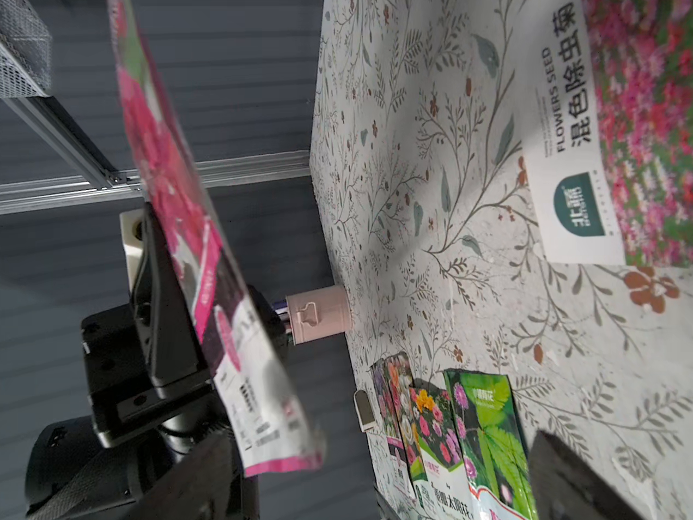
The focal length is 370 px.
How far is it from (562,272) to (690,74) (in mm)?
89

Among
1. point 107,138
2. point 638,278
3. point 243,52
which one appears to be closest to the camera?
point 638,278

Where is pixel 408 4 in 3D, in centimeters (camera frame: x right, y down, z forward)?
(4.8, -18.2, 26.9)

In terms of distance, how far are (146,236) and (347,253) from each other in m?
0.490

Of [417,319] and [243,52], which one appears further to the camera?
[243,52]

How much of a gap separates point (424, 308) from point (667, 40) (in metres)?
0.273

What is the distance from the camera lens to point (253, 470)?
0.411ft

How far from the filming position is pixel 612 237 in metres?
0.137

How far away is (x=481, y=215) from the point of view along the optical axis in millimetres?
225

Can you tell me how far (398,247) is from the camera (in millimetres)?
391

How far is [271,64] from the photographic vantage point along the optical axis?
2.134 ft

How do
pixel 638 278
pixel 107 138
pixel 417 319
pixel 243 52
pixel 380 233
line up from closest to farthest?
pixel 638 278 → pixel 417 319 → pixel 380 233 → pixel 243 52 → pixel 107 138

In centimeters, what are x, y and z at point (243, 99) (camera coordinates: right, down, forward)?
(-19.4, -29.0, 72.0)

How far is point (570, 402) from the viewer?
0.178 metres

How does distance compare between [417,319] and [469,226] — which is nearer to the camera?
[469,226]

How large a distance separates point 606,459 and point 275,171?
2.814 feet

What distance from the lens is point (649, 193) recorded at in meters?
0.119

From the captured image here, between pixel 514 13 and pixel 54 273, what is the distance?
94.8cm

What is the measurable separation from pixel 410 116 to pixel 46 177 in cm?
83.5

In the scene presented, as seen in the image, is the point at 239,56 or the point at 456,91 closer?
the point at 456,91

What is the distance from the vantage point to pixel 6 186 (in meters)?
0.809

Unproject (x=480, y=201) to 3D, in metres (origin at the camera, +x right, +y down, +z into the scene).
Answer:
(0.085, -0.035, 0.223)

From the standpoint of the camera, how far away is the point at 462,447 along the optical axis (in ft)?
1.028
